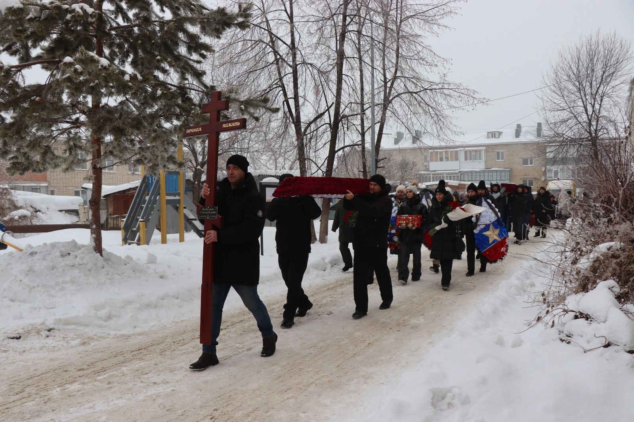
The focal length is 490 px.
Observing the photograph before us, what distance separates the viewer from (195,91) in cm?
878

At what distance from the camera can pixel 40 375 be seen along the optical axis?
4.71m

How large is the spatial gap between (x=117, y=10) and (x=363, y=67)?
792cm

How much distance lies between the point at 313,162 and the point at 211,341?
10658mm

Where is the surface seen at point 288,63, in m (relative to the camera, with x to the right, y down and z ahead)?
(-0.80, -4.18, 13.81)

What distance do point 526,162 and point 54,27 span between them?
6568 centimetres

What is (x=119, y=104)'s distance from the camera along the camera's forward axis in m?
7.98

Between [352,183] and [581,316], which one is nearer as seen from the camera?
[581,316]

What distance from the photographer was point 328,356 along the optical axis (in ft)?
17.2

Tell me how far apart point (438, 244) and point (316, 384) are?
5.22m

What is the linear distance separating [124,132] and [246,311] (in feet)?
10.7

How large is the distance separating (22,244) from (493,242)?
9.94m

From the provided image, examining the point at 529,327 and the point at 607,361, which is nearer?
the point at 607,361

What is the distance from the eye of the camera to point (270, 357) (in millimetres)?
5184

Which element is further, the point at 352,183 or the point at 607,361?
the point at 352,183

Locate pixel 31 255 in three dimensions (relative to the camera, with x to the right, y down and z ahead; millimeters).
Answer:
(-4500, 695, 7707)

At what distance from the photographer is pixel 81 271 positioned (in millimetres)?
7594

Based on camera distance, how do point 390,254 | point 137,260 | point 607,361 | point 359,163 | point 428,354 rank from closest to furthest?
point 607,361 < point 428,354 < point 137,260 < point 390,254 < point 359,163

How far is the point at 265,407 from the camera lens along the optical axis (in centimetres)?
394

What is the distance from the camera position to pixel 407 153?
208ft

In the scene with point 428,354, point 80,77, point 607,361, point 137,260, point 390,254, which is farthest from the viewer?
point 390,254

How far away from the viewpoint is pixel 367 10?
13797 millimetres

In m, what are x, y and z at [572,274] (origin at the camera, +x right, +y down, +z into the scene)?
(2.70, 0.67, 5.18)
